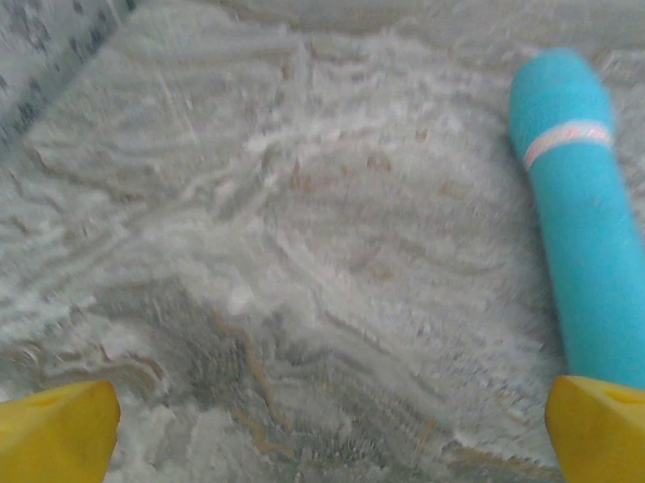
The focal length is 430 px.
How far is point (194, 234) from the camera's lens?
21.9cm

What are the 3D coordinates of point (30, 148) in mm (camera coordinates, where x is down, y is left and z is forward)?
(-60, 189, 275)

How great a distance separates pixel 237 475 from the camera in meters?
0.15

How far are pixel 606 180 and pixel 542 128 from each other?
40mm

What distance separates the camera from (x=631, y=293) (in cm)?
14.6

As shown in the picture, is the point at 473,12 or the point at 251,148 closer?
the point at 251,148

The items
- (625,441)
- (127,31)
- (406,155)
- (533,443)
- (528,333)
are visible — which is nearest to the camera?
(625,441)

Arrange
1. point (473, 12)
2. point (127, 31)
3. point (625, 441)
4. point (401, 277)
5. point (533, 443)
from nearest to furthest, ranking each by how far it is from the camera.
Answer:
point (625, 441), point (533, 443), point (401, 277), point (473, 12), point (127, 31)

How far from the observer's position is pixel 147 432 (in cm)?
16.2

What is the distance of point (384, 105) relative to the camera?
27.2cm

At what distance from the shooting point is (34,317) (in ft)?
0.65

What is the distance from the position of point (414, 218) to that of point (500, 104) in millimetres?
110

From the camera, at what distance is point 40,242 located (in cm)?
22.5

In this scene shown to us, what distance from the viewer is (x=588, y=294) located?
0.499ft

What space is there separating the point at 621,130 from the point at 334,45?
199mm

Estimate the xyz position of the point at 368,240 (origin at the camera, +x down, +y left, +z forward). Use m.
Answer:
(-0.001, -0.022, 0.208)

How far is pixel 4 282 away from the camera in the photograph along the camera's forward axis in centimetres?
21.0

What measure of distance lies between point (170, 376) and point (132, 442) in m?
0.03

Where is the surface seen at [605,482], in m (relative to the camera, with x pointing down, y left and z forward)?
(0.043, -0.050, 0.075)

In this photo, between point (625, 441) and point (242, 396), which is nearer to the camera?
point (625, 441)

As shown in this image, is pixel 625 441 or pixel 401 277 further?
pixel 401 277

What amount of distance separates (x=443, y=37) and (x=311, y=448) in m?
0.29

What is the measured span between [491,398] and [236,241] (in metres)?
0.13
